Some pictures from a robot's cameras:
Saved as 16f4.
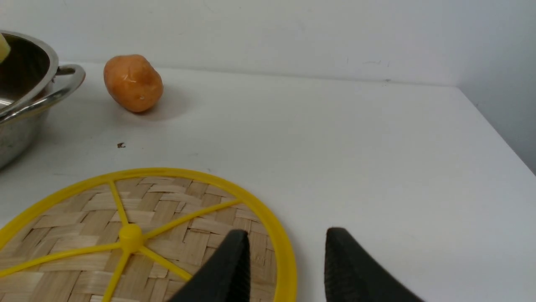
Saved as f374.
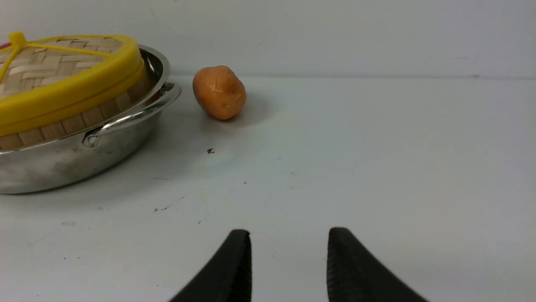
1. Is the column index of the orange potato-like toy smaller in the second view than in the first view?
no
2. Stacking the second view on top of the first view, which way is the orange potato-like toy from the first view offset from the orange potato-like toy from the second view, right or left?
left
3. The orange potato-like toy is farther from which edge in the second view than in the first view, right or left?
left
